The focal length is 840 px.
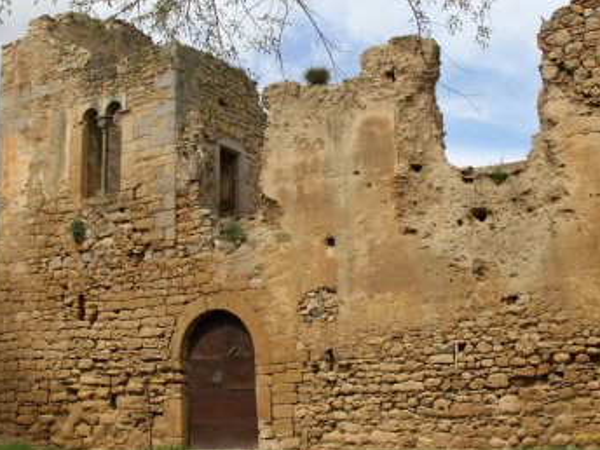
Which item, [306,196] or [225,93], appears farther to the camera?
[225,93]

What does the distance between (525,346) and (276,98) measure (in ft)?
15.3

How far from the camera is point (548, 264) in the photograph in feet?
30.1

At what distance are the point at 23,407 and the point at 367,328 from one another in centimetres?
582

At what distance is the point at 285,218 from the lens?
36.3 ft

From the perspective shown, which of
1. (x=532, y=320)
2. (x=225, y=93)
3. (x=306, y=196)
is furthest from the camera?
(x=225, y=93)

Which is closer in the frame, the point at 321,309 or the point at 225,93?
the point at 321,309

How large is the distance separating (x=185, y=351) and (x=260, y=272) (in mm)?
1603

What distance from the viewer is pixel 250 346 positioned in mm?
11192

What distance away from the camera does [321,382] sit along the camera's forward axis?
34.1ft

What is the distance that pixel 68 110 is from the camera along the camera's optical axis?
44.2ft

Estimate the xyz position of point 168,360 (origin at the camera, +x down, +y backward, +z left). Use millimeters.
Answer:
(1867, -11557, 1817)

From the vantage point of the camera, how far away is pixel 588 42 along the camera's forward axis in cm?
945

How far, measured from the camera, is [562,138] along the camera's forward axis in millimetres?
9383

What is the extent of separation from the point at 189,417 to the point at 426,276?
3.98m

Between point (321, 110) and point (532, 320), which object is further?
point (321, 110)

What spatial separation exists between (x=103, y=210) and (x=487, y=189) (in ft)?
19.6

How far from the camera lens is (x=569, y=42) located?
958cm

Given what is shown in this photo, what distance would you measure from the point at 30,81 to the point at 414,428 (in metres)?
8.67

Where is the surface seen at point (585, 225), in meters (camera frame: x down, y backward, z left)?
(0.01, -9.03, -3.10)

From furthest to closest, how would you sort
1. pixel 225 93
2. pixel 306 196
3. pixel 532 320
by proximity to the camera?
pixel 225 93 > pixel 306 196 > pixel 532 320

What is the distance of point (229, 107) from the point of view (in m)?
13.2

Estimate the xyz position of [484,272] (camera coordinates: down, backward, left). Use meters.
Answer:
(0.55, -9.56, -2.12)
